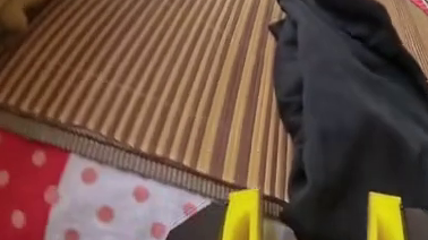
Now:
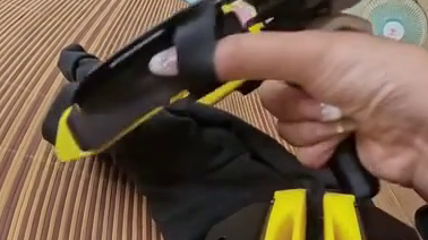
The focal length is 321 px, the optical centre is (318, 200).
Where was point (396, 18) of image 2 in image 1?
out of view
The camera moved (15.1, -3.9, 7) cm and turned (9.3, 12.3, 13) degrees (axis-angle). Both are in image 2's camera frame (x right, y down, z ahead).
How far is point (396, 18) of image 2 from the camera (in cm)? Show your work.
Match in image 1: out of view, so can't triangulate
Depth ≈ 184.3 cm
